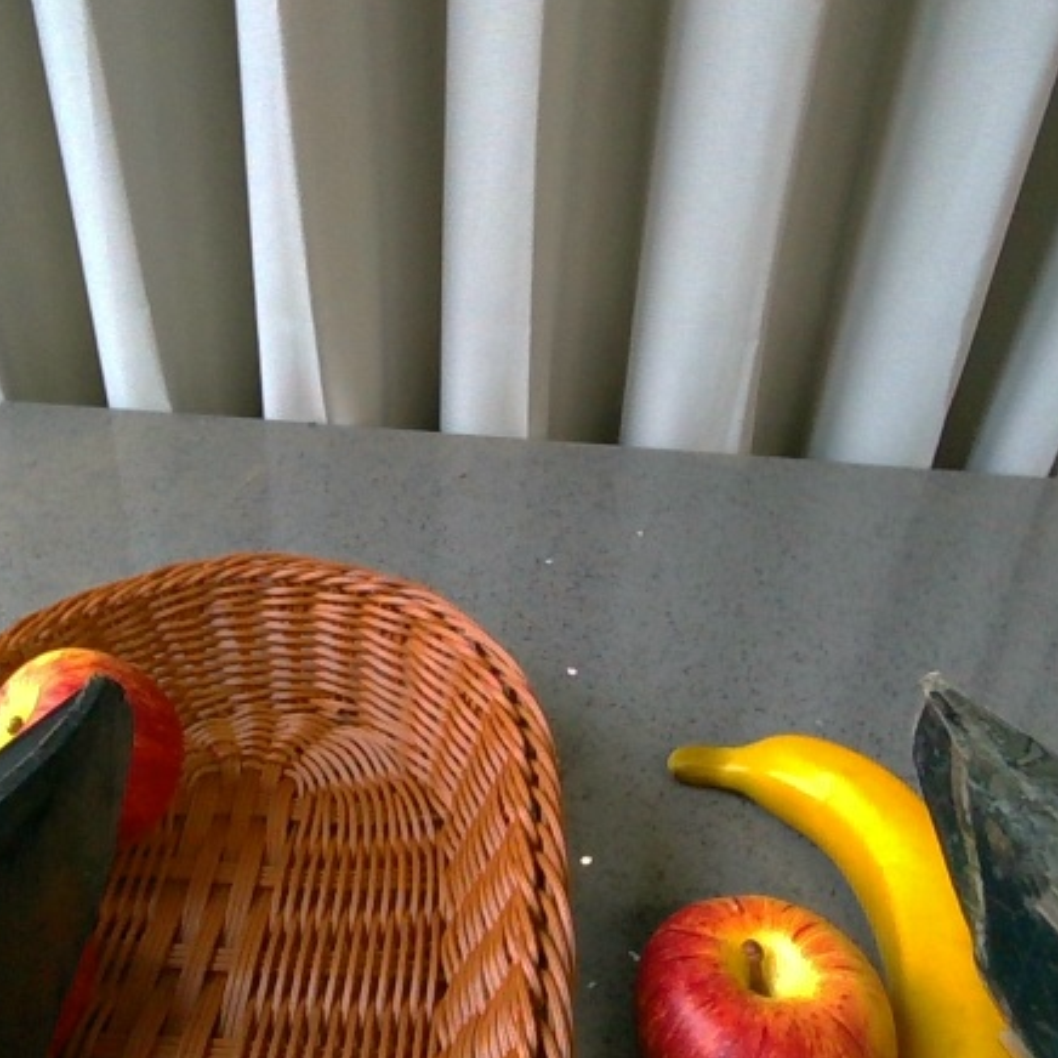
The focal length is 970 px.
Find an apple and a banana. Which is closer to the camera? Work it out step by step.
Apple: at (753, 986), depth ≈ 28.3 cm
Banana: at (818, 785), depth ≈ 37.9 cm
Comparison: 28.3 < 37.9
Answer: apple
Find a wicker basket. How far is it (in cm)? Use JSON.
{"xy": [343, 906], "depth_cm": 34.2}
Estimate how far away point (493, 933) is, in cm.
29.5
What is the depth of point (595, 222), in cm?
62.4
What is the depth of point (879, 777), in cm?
37.5
